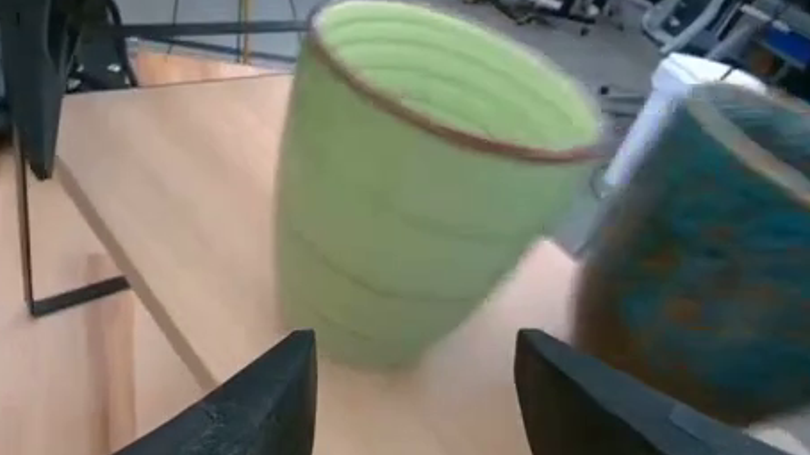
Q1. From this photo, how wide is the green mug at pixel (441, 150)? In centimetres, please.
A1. Roughly 7.9 centimetres.

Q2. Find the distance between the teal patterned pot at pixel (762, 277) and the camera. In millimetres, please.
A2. Roughly 153 millimetres.

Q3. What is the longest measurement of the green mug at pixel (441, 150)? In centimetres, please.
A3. Around 12.3 centimetres, longest side.

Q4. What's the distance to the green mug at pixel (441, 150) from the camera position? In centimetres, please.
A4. 13.5 centimetres or so.

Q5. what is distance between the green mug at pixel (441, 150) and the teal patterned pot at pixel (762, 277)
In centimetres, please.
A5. Estimated: 9.5 centimetres.

